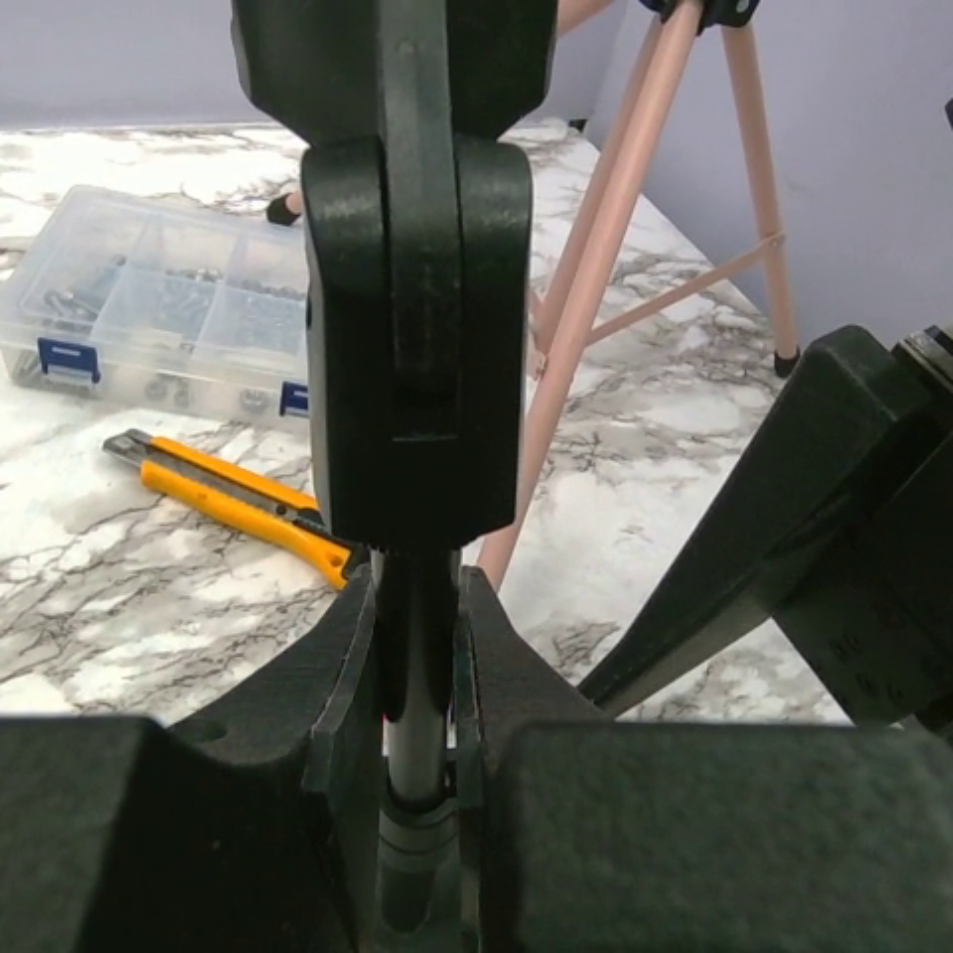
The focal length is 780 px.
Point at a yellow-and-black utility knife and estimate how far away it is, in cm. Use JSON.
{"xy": [239, 497], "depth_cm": 37.9}
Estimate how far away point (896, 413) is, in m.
0.129
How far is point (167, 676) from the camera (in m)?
0.327
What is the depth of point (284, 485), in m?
0.406
